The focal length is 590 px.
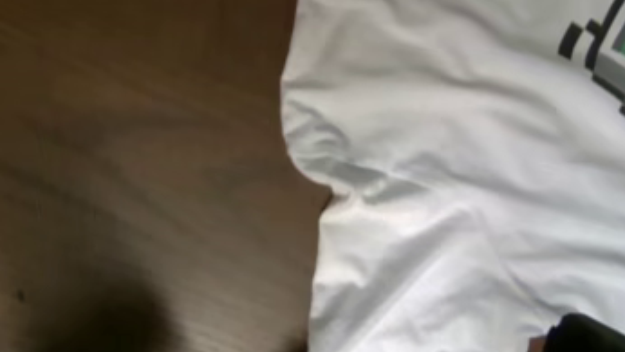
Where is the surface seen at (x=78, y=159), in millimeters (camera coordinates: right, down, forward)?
(-146, -10, 357)

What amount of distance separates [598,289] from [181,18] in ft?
1.017

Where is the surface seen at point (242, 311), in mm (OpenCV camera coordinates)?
(-45, 85, 375)

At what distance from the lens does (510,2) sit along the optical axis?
14.06 inches

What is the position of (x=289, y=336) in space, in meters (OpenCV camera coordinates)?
(-0.015, 0.101, 0.379)

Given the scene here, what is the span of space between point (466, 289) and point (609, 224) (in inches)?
3.81

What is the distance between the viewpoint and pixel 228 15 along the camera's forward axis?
0.354 m

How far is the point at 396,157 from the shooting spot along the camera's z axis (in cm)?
36.3

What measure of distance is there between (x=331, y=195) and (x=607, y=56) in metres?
0.188

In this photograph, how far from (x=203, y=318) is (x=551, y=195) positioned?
9.04 inches

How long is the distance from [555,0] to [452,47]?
0.229 ft

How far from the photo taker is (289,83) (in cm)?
35.2

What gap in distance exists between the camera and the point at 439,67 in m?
0.356

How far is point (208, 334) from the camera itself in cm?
37.5

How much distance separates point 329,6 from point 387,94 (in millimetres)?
63

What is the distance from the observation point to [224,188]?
0.366 meters

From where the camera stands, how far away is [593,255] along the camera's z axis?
0.380 meters

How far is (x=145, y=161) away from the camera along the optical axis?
0.361 m
